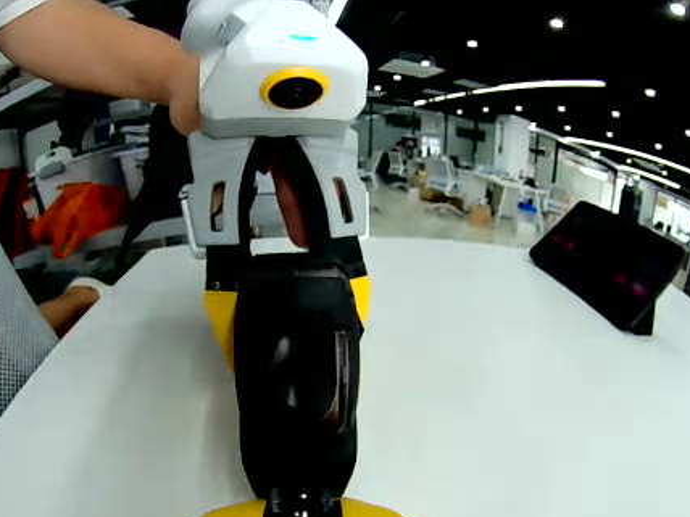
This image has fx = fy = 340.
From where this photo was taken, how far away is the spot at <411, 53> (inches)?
approx. 169.1in
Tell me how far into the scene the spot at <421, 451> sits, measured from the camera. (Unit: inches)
approx. 5.6in
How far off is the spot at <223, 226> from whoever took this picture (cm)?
approx. 16.0cm
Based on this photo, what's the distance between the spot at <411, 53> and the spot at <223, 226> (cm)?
approx. 523.5cm
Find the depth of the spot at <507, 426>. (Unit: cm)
approx. 15.9cm
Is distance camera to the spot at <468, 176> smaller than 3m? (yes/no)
no
